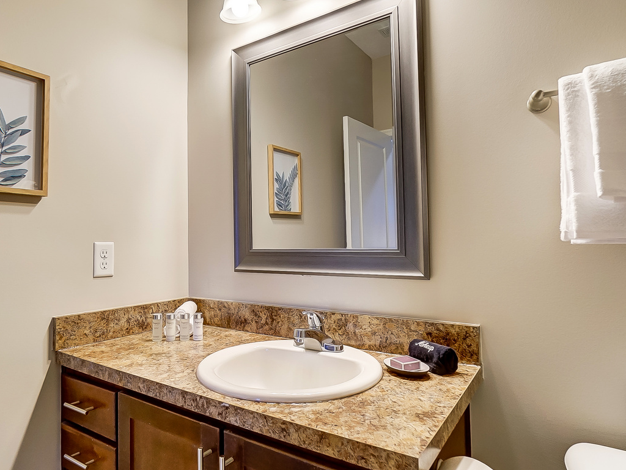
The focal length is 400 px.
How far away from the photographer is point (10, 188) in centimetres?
100

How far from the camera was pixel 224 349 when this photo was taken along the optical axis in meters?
1.09

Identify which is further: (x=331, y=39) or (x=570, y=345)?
(x=331, y=39)

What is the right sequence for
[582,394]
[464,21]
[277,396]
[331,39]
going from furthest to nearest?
[331,39], [464,21], [582,394], [277,396]

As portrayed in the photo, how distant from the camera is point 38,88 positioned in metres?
1.09

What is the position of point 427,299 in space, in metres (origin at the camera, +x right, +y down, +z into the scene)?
(0.30, 0.18, 1.10)

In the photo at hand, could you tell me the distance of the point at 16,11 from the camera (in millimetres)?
1062

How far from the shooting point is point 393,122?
116 centimetres

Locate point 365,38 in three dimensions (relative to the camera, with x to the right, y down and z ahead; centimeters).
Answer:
(15, -58, 121)

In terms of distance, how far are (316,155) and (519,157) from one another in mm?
565

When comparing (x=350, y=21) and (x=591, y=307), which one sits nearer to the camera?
(x=591, y=307)

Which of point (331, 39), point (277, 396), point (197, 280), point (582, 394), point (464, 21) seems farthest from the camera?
point (197, 280)

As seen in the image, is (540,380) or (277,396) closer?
(277,396)

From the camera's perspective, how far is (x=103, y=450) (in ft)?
3.21

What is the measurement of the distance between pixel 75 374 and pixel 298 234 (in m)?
0.79

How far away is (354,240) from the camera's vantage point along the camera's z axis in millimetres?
1206

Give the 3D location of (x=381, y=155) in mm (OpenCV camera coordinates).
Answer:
(192, -227, 1171)

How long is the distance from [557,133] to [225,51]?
3.74 feet

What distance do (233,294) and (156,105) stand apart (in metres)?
0.77

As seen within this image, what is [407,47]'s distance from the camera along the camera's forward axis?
114 centimetres

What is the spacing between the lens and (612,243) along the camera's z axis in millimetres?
831

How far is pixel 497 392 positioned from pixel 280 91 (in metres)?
1.11

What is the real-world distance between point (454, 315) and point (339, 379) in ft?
1.12
